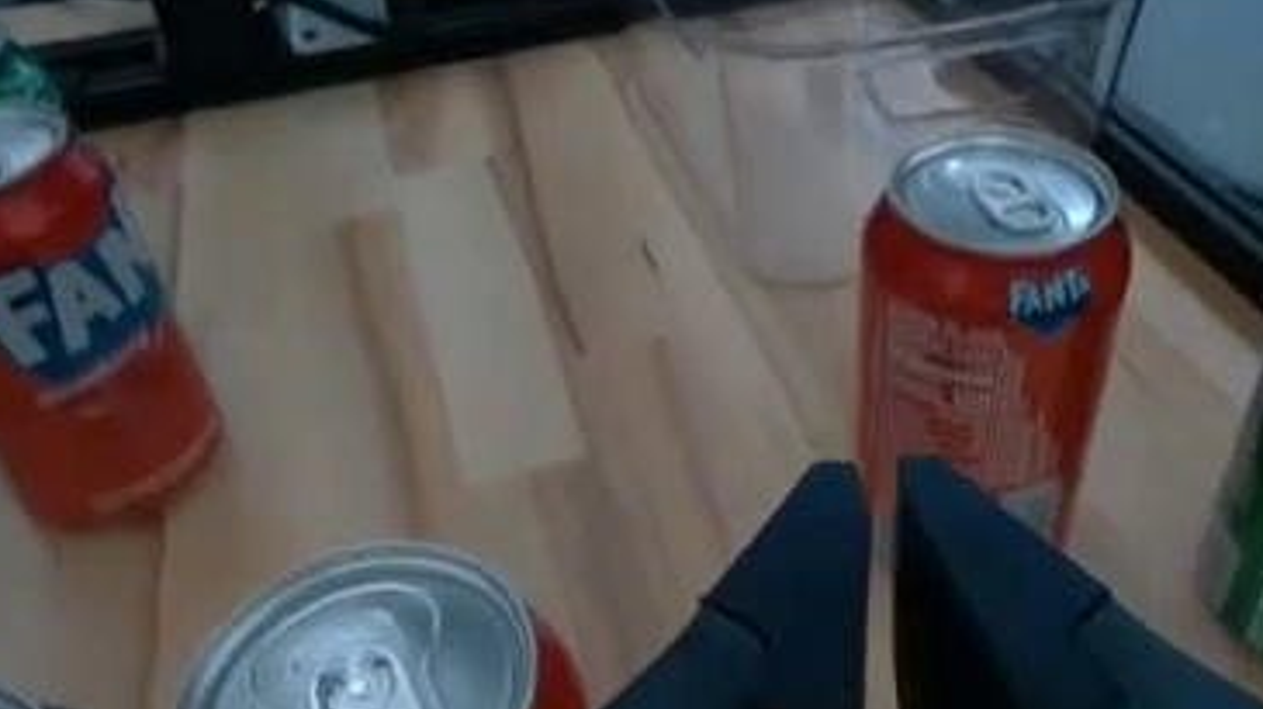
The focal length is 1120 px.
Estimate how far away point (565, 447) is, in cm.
37.4
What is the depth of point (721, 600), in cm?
7.4
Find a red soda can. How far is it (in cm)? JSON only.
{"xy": [389, 651], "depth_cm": 17.3}
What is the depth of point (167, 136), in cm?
54.6
